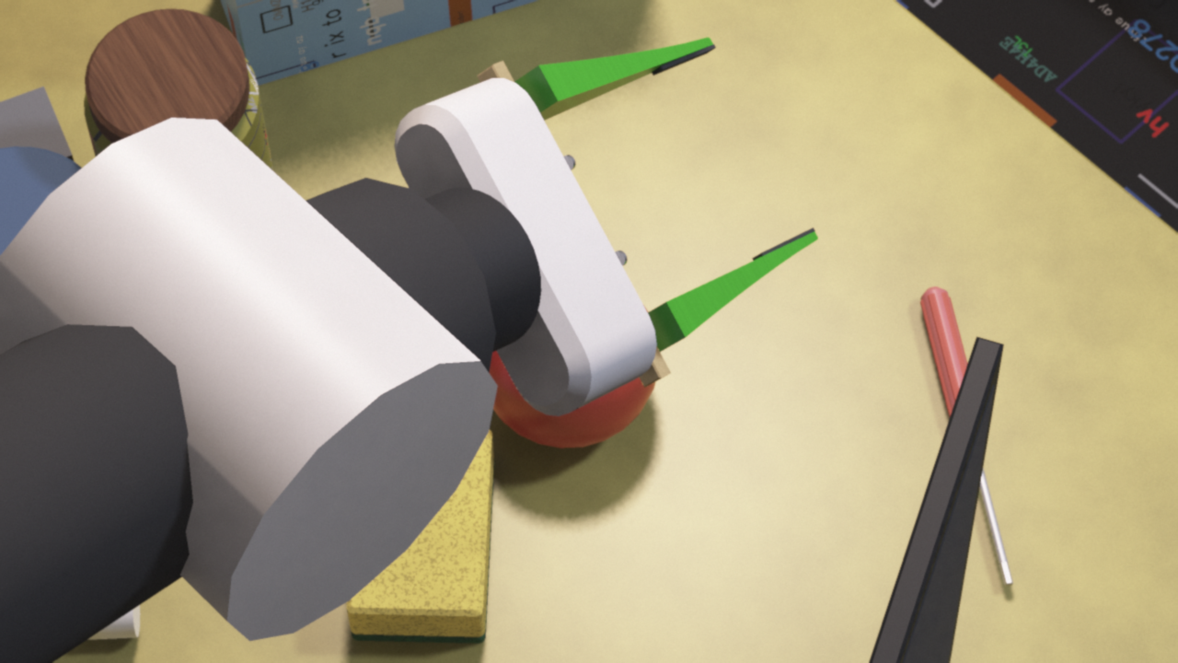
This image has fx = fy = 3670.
The screwdriver located at 950,383 is how far from the camera? (in m) About 1.58 m.
Which of the spot at 1116,75 or the spot at 501,368 is the shorter distance from the camera? Pretty sure it's the spot at 501,368.
What's the z-distance of the spot at 455,566 from the camera? (in m) I'd estimate 1.53 m.
From where this photo was taken, how far away is the spot at 501,75? (in m) I'd say 1.16 m.
Camera-to-spot at 335,135 range? (in m) It's 1.66 m away.
How far does the camera sit from the spot at 433,528? (in m) The camera is 1.54 m from the spot at 433,528.
